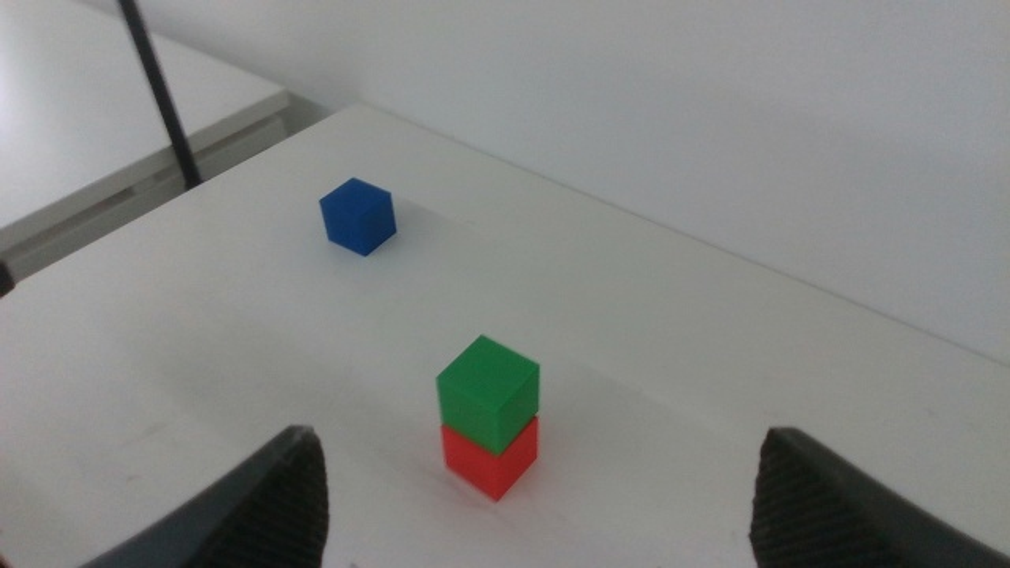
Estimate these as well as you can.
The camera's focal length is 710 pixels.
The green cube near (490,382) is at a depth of forty-seven centimetres.
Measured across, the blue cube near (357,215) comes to seven centimetres.
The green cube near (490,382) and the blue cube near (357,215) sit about twenty-eight centimetres from each other.
